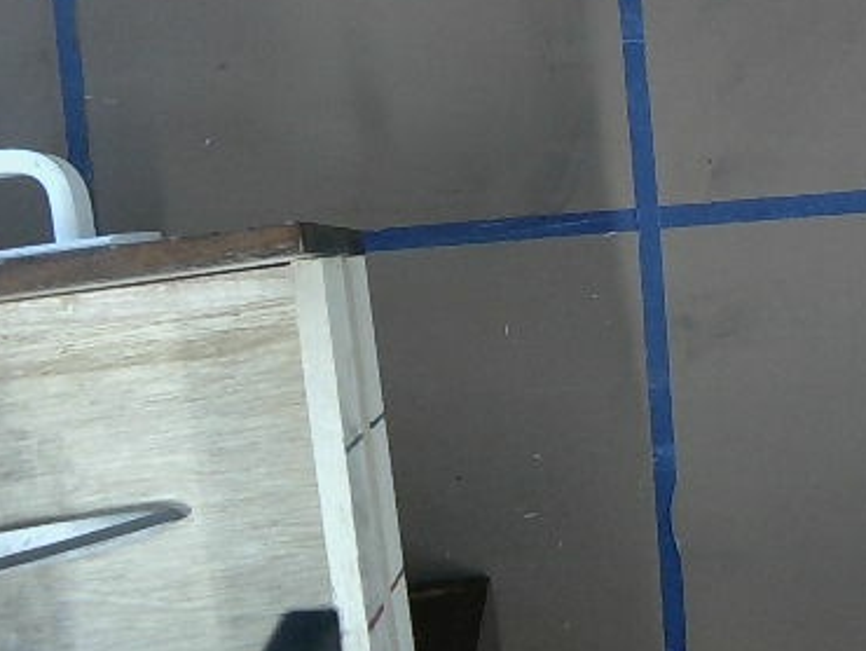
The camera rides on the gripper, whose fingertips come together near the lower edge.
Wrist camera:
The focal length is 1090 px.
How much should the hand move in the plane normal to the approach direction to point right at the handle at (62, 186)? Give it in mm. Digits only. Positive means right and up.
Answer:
(-169, 54)
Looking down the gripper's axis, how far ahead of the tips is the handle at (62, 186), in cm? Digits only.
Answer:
16.8
